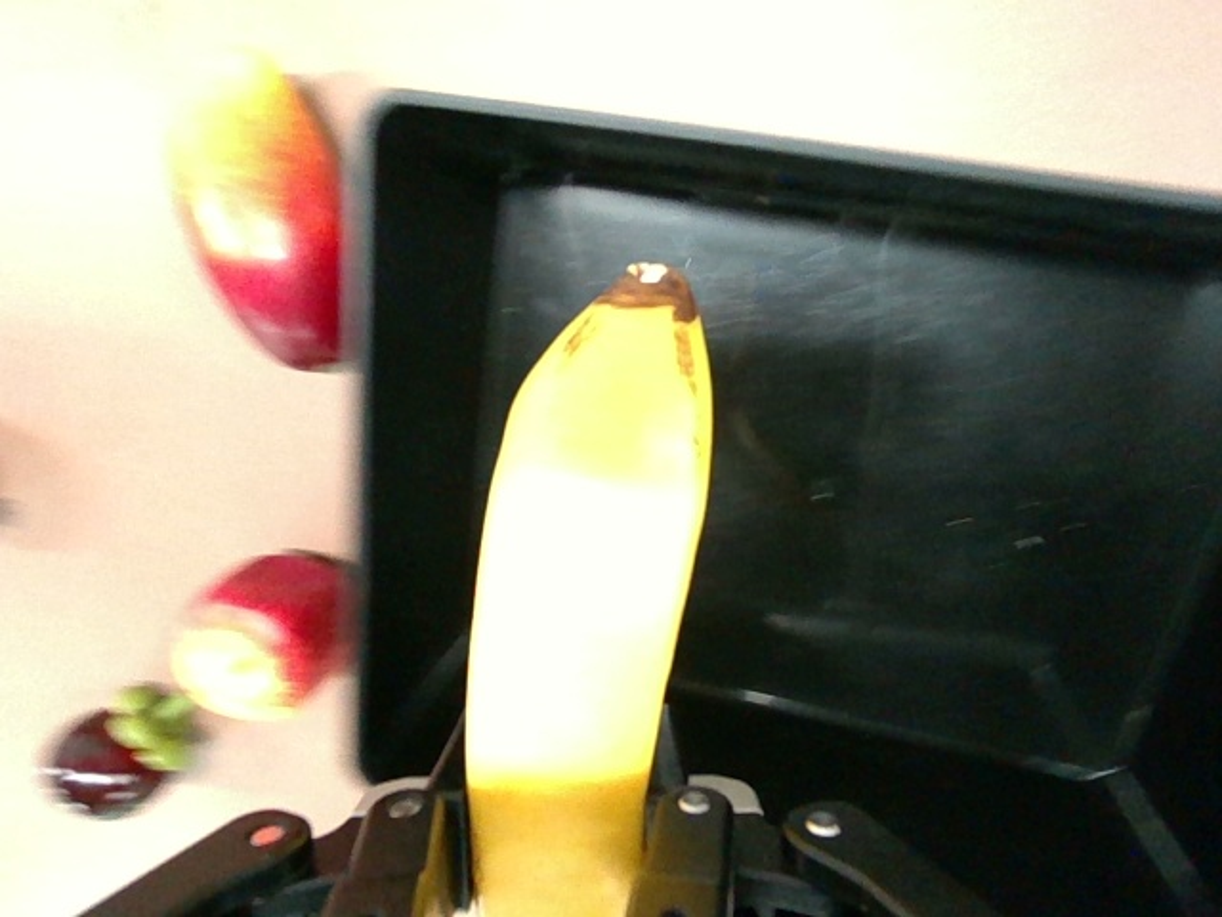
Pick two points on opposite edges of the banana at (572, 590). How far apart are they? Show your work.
True size ≈ 3.2 cm
Endpoints: (476, 573), (682, 610)
Apparent size = √((682 - 476)² + (610 - 573)²) = 209 px
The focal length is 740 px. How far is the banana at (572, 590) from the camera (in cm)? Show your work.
Distance from the camera = focal length × true size / apparent size = 740 × 3.2 / 209 = 11.3 cm
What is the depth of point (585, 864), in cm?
12.1
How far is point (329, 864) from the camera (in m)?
0.110
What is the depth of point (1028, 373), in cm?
27.8
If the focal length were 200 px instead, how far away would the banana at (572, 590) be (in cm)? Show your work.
Distance from the camera = focal length × true size / apparent size = 200 × 3.2 / 209 = 3.1 cm
